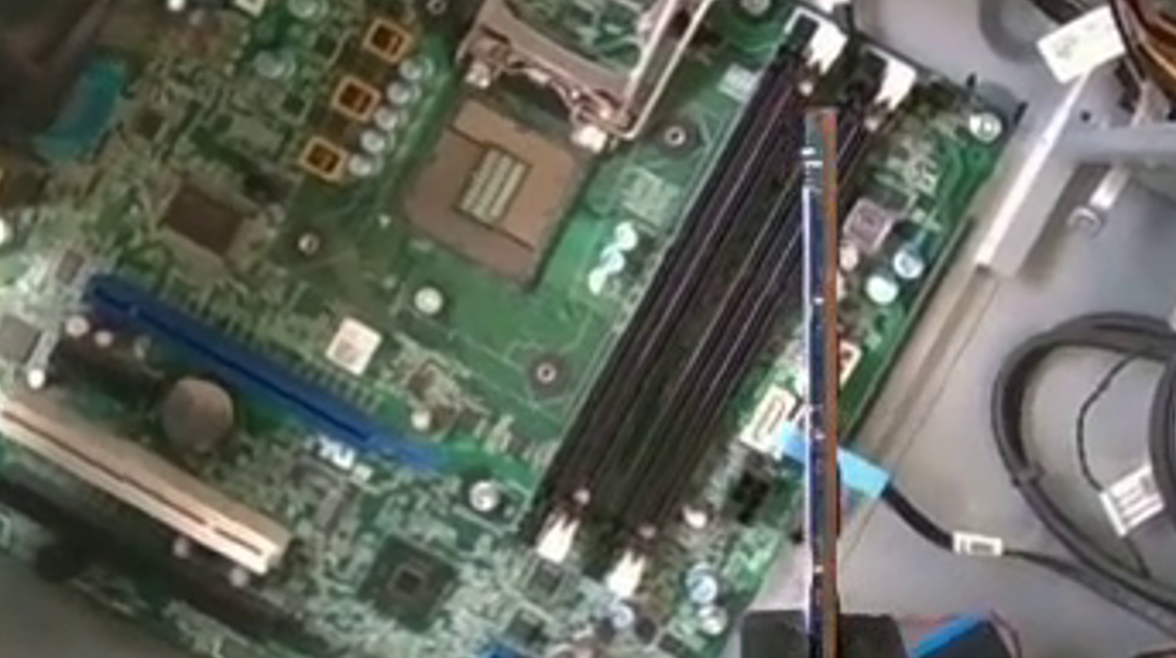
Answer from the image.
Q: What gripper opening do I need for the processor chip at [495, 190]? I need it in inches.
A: Approx. 1.6 inches.
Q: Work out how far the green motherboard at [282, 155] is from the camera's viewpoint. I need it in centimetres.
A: Approx. 37.6 centimetres.
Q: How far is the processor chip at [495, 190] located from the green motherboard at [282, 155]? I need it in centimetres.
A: Approx. 6.0 centimetres.
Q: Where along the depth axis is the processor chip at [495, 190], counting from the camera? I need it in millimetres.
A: Approx. 375 millimetres.
